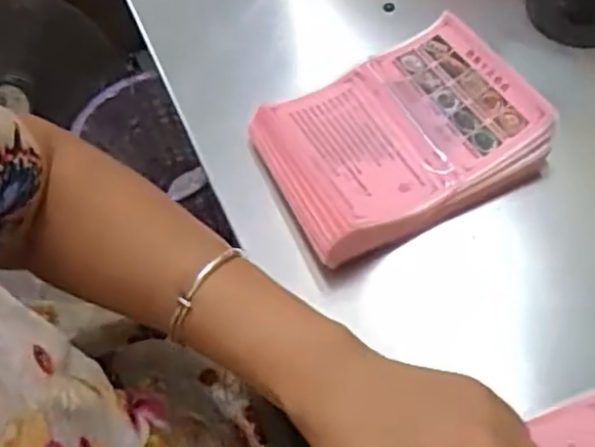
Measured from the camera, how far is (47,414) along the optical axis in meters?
0.281

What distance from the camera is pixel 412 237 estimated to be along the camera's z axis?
433 mm

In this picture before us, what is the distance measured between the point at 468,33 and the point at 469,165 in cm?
10.8

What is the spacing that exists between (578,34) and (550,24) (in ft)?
0.083

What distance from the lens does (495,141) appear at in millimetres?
440

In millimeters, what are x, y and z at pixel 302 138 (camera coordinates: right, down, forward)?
(4, -56, 453)

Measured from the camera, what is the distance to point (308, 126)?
0.460 m

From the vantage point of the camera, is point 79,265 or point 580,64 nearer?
point 79,265

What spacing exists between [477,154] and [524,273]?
3.56 inches

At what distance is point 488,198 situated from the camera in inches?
17.38

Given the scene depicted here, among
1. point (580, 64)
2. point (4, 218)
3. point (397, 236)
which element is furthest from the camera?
point (580, 64)

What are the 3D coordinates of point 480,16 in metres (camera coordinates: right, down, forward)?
(0.148, -0.168, 0.534)

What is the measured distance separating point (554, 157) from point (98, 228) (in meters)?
0.290

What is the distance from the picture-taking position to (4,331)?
0.910 ft

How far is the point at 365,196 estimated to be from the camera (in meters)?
0.431

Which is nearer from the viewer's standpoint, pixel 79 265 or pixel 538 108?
pixel 79 265

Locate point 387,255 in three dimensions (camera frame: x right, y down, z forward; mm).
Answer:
(57, 20, 434)

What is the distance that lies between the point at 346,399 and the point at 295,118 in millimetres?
204

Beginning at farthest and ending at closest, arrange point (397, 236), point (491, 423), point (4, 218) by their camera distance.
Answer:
point (397, 236), point (4, 218), point (491, 423)

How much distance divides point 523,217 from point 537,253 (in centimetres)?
3.0

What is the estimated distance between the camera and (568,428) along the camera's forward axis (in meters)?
0.363

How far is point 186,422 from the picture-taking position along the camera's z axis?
1.423 ft

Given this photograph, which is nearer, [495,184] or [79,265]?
[79,265]
